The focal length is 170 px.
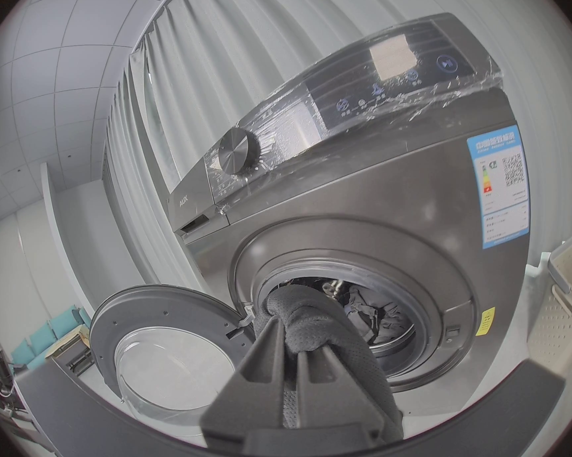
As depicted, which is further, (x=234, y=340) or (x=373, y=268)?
(x=234, y=340)

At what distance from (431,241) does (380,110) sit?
136 millimetres

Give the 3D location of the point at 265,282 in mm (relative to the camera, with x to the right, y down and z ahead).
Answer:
(-35, 95, 292)

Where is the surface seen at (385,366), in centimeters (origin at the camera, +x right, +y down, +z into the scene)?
(20.0, 28.1, 25.8)

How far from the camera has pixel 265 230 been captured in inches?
9.81

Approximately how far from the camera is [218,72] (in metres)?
0.692

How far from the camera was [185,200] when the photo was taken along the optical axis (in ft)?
1.014

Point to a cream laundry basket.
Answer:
(571, 290)

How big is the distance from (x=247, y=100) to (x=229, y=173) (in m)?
0.776

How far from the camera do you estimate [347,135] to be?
0.140m

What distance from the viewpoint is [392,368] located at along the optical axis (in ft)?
0.777

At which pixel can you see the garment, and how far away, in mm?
(312,323), 75 mm

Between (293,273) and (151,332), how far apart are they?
0.334 meters

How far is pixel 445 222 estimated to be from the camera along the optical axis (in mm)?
129

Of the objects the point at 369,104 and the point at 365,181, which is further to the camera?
the point at 365,181

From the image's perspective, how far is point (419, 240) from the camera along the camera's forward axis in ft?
0.491

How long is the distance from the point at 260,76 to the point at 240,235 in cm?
79.4

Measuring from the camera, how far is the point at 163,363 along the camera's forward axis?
274 millimetres

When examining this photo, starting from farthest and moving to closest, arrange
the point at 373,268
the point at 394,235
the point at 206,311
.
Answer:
the point at 206,311 > the point at 373,268 > the point at 394,235
